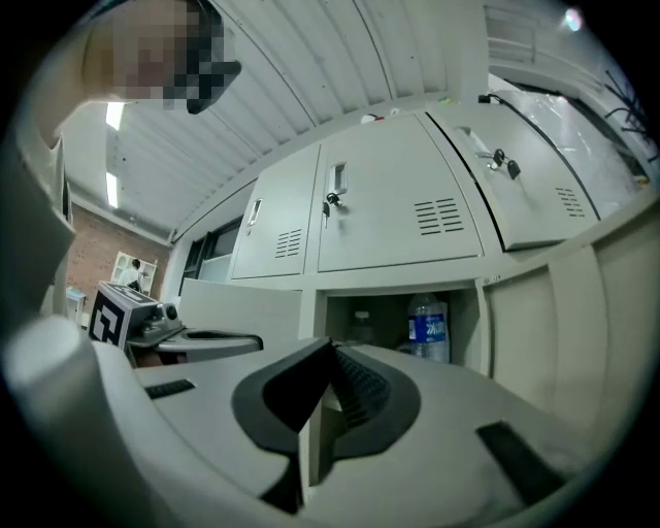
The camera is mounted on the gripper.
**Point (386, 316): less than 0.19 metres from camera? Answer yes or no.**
no

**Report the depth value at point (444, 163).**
about 0.222 metres

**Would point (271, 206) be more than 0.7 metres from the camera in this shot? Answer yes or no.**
no

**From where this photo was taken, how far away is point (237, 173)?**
about 1.670 metres

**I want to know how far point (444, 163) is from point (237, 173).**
about 2.232 metres

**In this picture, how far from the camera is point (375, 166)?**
about 0.291 metres

